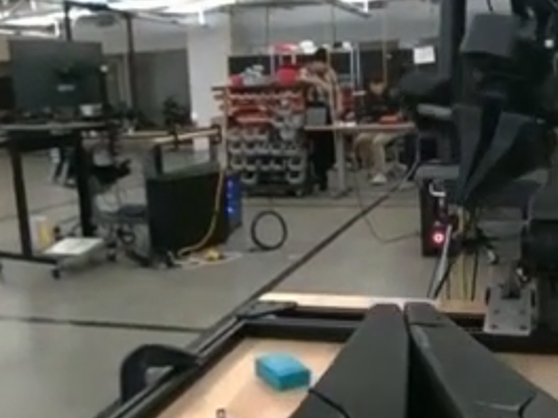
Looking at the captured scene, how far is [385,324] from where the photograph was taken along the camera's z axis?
0.096 metres

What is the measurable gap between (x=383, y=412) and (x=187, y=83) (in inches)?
224.22

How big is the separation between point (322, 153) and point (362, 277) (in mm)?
1993

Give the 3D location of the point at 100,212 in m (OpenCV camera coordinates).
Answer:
(-1.128, 0.021, 4.490)

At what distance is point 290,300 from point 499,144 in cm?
45.7

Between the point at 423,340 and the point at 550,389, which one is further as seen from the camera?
the point at 550,389

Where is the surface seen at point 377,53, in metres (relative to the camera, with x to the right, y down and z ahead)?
(0.785, -1.228, 5.373)

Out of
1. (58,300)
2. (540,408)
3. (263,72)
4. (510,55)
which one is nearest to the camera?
(540,408)

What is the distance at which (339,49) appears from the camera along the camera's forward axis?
5.390 metres

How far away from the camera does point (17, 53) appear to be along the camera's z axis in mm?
3798

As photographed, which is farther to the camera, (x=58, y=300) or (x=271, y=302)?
(x=58, y=300)

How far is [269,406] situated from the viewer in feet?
2.106

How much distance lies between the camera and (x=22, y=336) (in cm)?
325.7

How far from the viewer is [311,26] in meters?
5.403

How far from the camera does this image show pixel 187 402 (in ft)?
2.183

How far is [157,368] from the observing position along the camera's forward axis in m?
0.708

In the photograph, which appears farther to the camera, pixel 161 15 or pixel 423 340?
pixel 161 15

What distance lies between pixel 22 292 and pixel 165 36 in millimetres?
2498

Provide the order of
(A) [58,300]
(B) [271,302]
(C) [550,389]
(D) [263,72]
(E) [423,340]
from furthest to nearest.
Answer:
(D) [263,72] > (A) [58,300] > (B) [271,302] > (C) [550,389] > (E) [423,340]

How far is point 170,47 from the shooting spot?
5562 mm

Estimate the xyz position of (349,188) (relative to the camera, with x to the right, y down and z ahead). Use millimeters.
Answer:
(605, -168, 5733)

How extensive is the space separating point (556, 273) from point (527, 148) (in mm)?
259

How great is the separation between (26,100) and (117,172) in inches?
38.09
